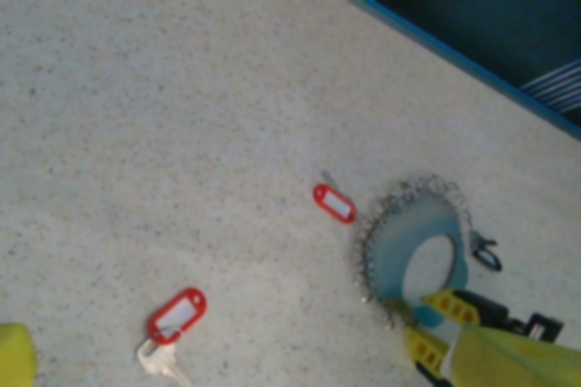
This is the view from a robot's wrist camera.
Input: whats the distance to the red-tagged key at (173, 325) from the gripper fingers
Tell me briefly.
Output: About 0.209 m straight-line.
